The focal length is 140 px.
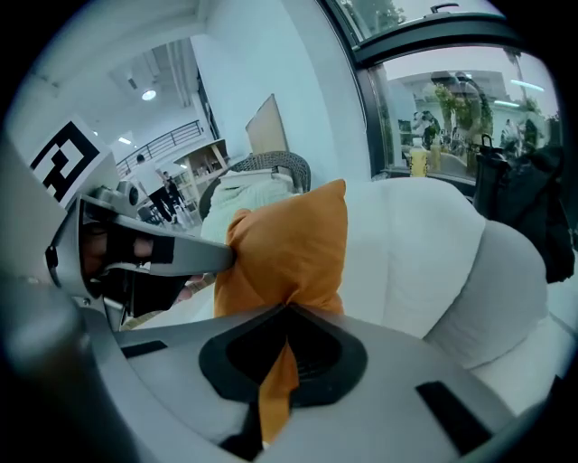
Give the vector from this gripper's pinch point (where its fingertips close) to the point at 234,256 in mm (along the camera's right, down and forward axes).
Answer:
(-48, -33, 21)

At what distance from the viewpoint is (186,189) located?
2.311 m

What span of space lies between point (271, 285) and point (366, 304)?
0.869ft

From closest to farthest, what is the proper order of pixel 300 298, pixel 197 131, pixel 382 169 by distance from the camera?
1. pixel 300 298
2. pixel 382 169
3. pixel 197 131

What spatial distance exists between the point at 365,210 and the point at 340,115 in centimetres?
44.6

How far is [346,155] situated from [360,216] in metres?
0.380

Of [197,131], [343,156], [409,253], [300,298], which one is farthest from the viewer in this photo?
[197,131]

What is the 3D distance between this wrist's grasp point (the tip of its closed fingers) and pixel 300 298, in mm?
16

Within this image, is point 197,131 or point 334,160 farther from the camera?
point 197,131

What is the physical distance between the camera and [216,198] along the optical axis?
1.744 feet

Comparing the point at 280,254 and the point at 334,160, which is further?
the point at 334,160

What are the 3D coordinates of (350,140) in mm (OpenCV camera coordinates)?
(256, -402, 481)

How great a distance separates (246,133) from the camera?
1.087 m

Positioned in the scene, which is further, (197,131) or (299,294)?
(197,131)

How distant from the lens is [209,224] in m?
0.443

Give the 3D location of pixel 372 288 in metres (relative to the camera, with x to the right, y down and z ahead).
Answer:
(0.178, 0.115, 0.259)

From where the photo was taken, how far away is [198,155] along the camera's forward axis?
120.1 cm

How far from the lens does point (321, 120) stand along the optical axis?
1.410 feet

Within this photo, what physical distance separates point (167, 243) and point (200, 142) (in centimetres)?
671.2

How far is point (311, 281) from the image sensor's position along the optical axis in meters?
0.112

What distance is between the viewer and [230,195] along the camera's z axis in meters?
0.505

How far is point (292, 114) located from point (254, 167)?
340 millimetres

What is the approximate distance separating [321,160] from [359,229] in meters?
0.435

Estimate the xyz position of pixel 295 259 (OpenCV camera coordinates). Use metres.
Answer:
(0.005, 0.020, 0.114)

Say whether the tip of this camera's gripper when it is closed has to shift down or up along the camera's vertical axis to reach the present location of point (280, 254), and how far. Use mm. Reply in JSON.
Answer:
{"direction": "up", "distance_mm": 37}

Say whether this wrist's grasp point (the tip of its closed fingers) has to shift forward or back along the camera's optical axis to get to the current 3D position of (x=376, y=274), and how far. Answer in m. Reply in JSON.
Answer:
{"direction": "forward", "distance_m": 0.149}

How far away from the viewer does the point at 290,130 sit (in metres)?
0.616
